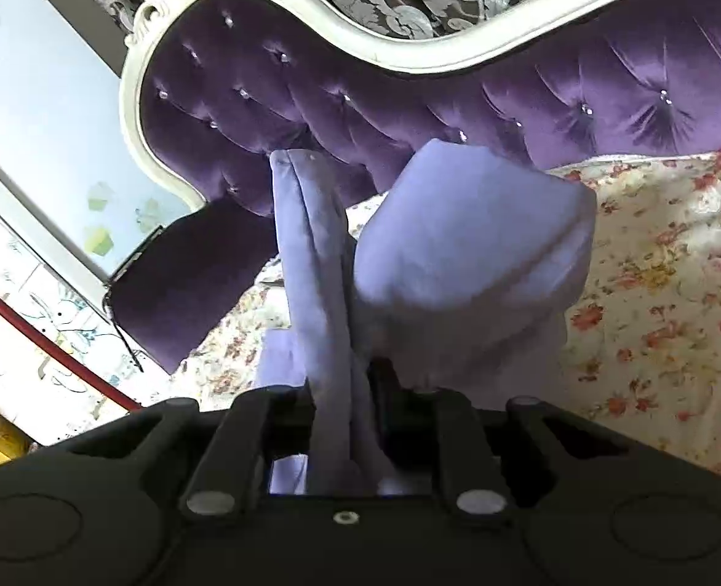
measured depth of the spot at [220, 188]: 79.8 cm
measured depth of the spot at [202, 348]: 71.1 cm
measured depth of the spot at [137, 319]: 73.8 cm
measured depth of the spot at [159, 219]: 93.8 cm
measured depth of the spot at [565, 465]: 6.3 cm
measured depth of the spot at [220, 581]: 4.4 cm
